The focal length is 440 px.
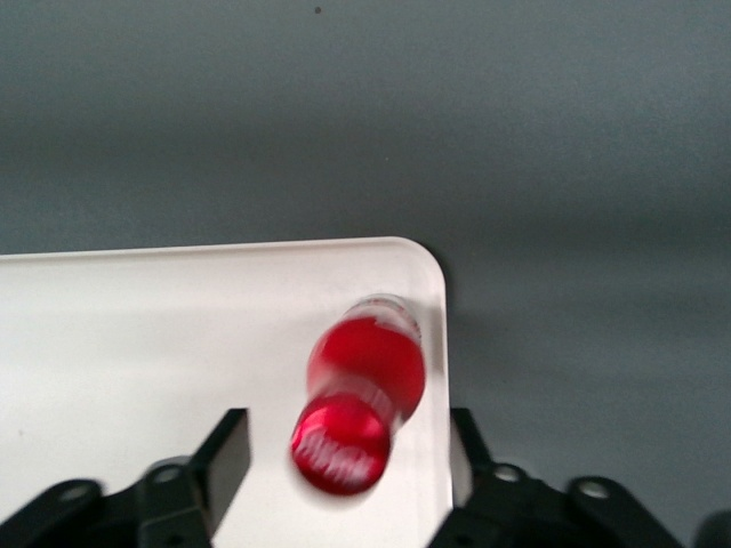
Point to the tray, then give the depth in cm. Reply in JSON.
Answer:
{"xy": [171, 331], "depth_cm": 30.1}

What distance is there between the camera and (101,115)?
11.75 inches

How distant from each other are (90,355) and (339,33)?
10.95 inches

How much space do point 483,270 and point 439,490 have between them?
0.153 metres

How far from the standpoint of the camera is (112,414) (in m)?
0.305

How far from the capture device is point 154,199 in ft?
0.981

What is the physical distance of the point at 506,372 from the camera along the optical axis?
294mm

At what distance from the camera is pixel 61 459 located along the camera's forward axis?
1.008ft

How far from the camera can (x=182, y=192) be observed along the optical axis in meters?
0.298

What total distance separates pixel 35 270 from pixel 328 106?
23.2 centimetres

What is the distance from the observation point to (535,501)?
3.79 inches

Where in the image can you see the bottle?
(368, 377)

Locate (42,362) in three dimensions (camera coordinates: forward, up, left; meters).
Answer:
(0.305, -0.062, 0.230)

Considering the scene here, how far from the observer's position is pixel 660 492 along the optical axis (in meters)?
0.292

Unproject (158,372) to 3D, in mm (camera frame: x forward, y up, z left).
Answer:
(302, -68, 147)

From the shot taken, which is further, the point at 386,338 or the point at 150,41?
the point at 150,41

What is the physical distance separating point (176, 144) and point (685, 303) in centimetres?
35.6

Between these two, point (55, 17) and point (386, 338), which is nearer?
point (386, 338)

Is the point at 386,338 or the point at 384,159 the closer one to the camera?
the point at 386,338
